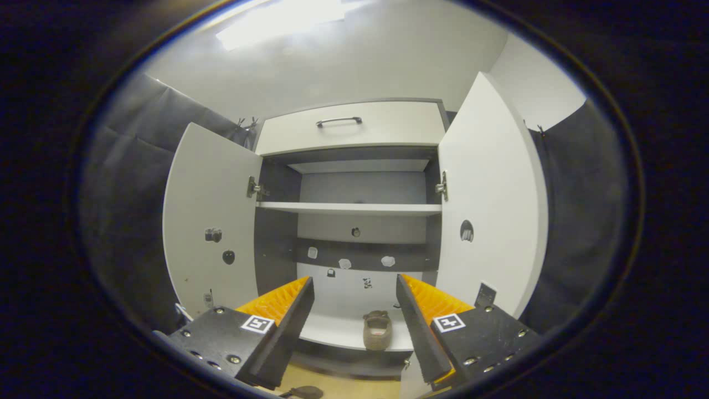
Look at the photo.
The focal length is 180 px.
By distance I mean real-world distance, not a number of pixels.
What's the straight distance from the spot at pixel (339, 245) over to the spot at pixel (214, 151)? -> 0.527 metres
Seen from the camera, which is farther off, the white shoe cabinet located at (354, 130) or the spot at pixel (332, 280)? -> the spot at pixel (332, 280)
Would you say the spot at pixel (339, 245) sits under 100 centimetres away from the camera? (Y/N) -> Y
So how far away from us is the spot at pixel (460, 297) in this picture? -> 0.195 metres
